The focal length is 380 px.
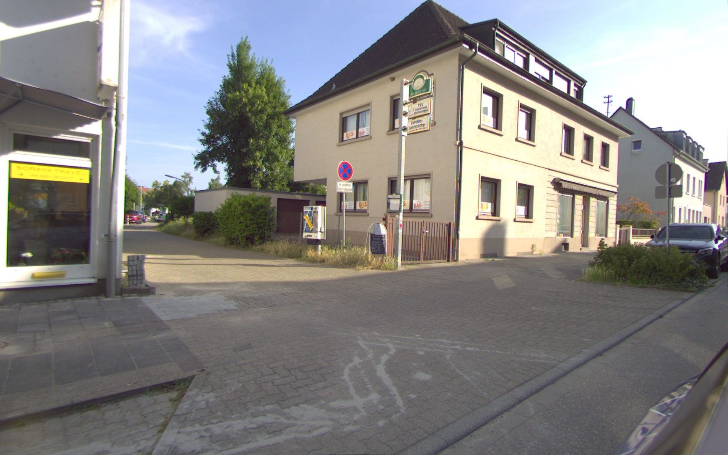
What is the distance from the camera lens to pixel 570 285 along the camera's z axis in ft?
28.6

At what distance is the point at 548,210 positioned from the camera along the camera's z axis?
17113 mm

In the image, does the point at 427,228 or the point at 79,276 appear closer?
the point at 79,276

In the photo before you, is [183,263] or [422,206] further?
[422,206]

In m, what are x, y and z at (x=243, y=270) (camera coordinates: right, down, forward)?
(-2.93, 1.14, 9.55)

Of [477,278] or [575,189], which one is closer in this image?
[477,278]

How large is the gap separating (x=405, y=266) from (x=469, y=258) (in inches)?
137

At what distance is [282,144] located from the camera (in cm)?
3250

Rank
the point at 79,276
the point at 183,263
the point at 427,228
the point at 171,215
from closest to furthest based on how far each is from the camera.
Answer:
the point at 79,276
the point at 183,263
the point at 427,228
the point at 171,215

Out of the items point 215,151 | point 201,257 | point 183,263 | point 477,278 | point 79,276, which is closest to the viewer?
point 79,276

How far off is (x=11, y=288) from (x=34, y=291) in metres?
0.25

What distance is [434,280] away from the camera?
8693 mm

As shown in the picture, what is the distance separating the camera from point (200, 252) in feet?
43.4

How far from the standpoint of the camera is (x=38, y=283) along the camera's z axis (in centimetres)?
551

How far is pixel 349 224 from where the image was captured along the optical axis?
17247mm

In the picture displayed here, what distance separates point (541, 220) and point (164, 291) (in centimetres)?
1524

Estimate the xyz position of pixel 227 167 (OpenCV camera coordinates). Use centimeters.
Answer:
(-1133, -465, 3247)

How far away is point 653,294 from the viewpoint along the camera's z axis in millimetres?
8107

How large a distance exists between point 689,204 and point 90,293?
155 feet

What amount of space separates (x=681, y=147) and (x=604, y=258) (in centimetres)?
2989

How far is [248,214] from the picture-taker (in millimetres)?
15435

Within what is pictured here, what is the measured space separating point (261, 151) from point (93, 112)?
2423cm

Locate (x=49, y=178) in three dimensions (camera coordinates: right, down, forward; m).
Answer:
(-4.68, -0.65, 5.70)
